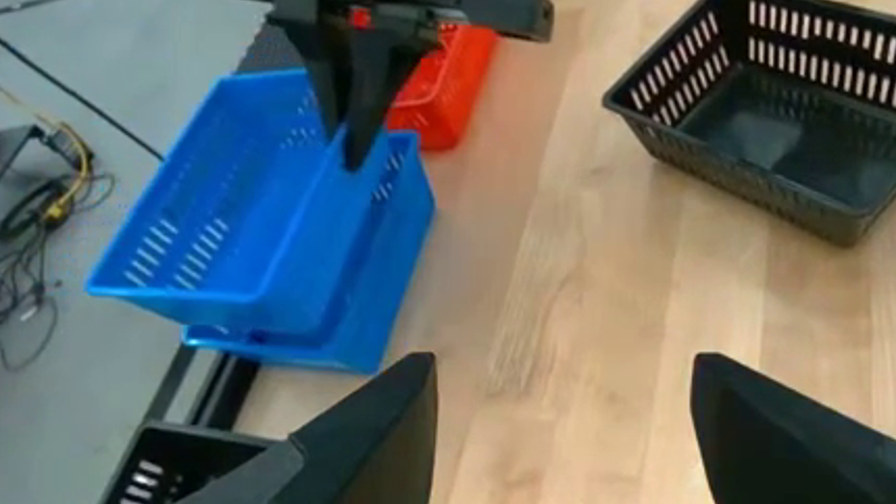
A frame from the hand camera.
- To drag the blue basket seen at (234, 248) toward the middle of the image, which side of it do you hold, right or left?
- Right
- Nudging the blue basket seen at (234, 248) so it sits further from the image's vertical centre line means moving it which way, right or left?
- Left
